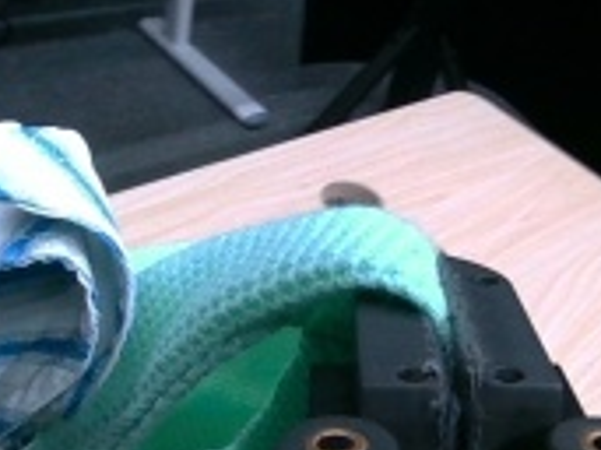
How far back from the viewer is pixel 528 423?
0.076 metres

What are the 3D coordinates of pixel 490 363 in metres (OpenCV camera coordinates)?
(0.020, 0.015, 0.080)

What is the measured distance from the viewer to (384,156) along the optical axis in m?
0.662

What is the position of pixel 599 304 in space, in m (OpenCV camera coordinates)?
(0.229, 0.061, 0.566)

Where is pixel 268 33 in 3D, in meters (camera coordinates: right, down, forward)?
(-0.086, -0.552, 2.268)

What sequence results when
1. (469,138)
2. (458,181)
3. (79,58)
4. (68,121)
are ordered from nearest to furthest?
(458,181)
(469,138)
(68,121)
(79,58)

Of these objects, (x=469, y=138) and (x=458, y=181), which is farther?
(x=469, y=138)

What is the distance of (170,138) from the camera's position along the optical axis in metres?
1.772

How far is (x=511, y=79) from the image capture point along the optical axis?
178.6 cm

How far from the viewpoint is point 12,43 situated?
1.944 meters

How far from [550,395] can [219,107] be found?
1.874 meters

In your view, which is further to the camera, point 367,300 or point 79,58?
point 79,58

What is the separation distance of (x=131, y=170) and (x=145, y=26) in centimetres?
61.1

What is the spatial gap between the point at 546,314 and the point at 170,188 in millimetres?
292

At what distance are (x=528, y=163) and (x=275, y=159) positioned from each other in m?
0.243

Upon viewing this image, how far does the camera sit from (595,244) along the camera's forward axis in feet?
2.047

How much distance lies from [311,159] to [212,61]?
1.511 m

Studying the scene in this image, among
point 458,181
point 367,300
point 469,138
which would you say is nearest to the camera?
point 367,300

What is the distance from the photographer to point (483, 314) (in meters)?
0.091

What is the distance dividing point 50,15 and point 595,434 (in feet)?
7.227

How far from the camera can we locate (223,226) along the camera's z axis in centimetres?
55.1

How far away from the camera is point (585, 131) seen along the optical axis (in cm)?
164.3
